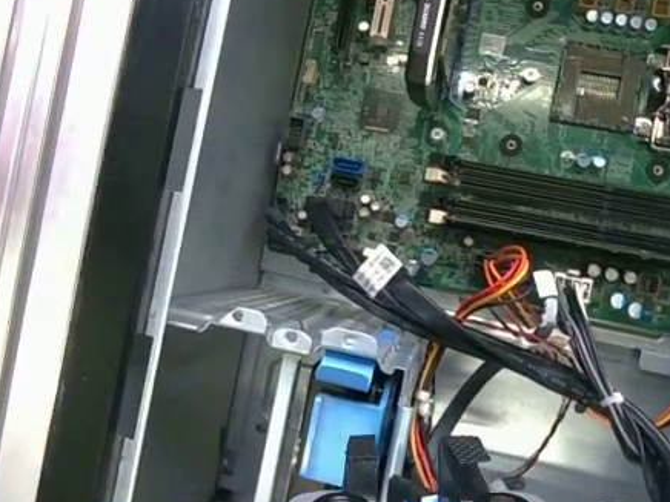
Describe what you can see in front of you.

I'm looking into an open computer case with a green circuit board at the top right. Bundles of black, red, orange and yellow cables run across the lower part, near some bright blue parts in a metal frame. The tips of my gripper are at the bottom edge of the view.

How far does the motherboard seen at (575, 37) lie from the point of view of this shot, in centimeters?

Depth: 30.7 cm.

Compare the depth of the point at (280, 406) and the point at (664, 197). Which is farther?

The more distant is the point at (664, 197).

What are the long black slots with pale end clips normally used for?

Holding memory modules

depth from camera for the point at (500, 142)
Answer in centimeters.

It's 31.3 cm away.

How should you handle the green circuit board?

Hold it by its edges and avoid touching the components or the socket.

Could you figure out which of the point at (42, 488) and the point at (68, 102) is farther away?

That's the point at (68, 102).

